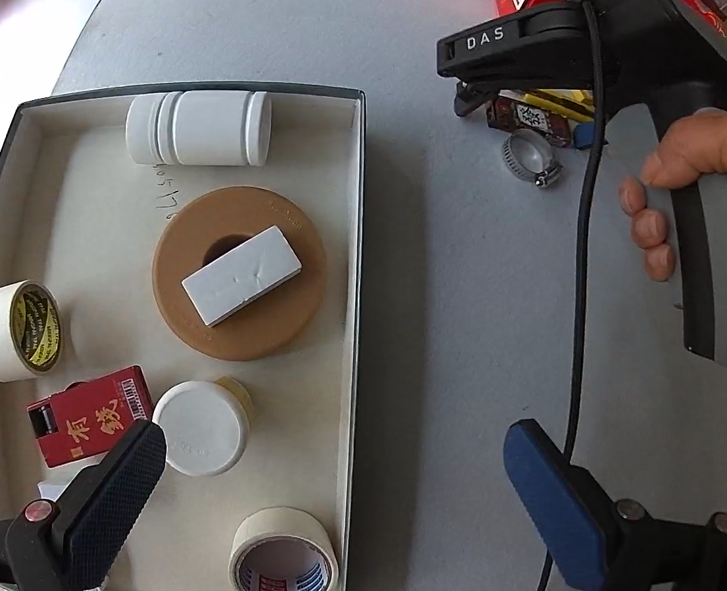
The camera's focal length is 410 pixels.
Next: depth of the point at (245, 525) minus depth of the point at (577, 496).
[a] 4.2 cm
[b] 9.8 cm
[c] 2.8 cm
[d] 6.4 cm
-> b
